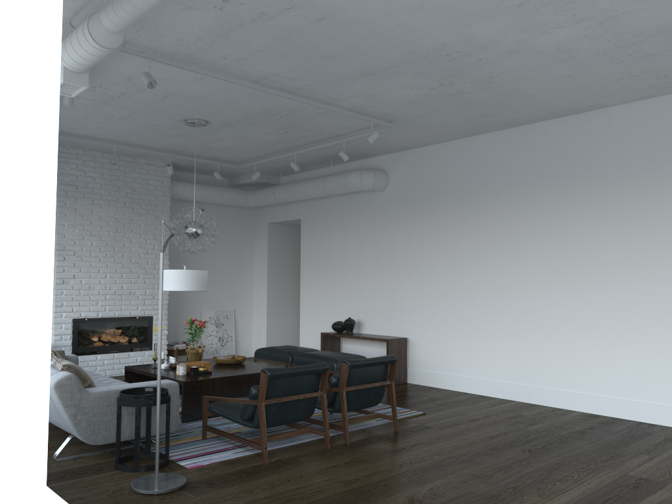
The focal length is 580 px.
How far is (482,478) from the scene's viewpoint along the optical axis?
4033mm

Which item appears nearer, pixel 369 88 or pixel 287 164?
pixel 369 88

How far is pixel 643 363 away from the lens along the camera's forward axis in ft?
18.9

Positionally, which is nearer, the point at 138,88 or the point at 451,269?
the point at 138,88

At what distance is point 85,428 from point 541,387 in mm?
4742

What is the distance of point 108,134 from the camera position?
7.40 meters

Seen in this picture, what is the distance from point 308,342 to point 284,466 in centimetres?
529

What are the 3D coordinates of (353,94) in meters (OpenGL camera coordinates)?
(0.17, 1.57, -5.80)

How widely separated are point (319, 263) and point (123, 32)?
6204 millimetres

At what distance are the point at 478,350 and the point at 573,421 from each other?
5.28 ft

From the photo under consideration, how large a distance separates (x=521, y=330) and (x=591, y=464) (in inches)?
98.6

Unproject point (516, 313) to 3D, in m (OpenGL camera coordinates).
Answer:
(2.11, -0.72, -6.82)

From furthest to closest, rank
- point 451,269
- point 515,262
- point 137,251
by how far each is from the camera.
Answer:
point 137,251 > point 451,269 > point 515,262

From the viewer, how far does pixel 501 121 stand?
668 cm

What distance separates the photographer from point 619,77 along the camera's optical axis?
17.3ft

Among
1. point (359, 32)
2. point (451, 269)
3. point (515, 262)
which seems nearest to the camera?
point (359, 32)

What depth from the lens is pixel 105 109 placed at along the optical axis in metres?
6.34

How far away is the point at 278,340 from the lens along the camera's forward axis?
34.8ft

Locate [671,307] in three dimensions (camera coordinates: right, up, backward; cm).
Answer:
(324, -54, -561)

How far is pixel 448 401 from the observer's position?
668 centimetres

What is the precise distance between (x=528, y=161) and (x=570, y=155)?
0.50 metres

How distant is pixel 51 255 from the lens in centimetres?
217

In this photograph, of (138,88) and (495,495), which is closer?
(495,495)
